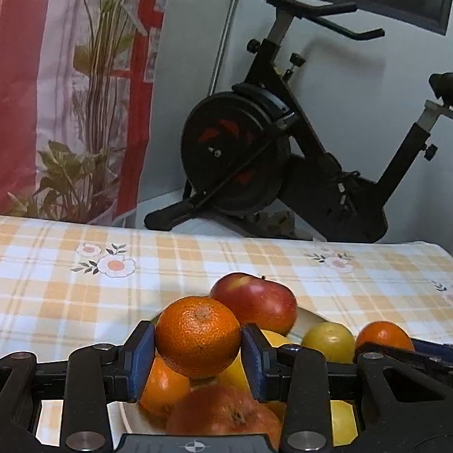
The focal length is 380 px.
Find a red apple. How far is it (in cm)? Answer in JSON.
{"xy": [260, 301], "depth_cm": 26.2}
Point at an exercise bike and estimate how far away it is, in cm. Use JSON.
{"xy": [238, 160], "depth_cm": 133.9}
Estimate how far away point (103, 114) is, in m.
0.815
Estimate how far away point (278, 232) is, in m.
1.472
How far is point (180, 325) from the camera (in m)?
0.145
